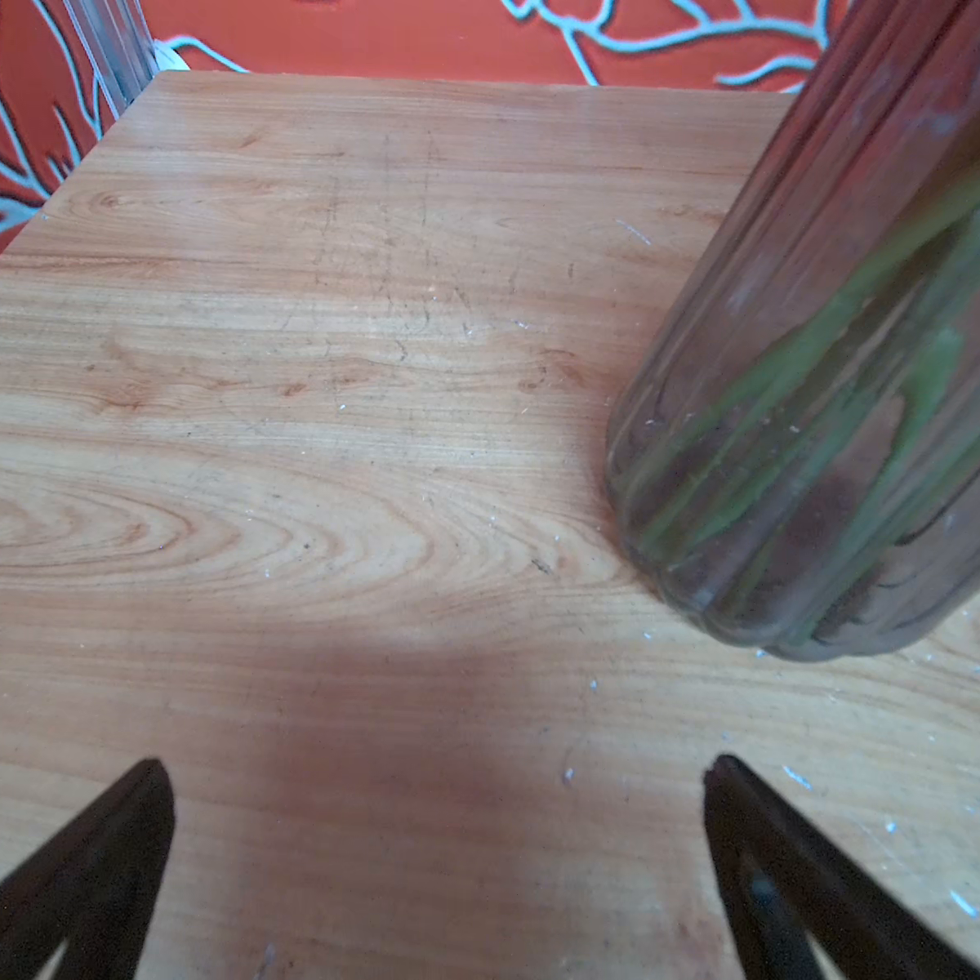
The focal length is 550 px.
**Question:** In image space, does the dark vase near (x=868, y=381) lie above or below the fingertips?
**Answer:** above

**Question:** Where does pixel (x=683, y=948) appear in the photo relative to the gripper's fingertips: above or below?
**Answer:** below

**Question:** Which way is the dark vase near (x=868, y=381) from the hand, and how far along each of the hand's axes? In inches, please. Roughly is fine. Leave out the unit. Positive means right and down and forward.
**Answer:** [+3, -2, +1]

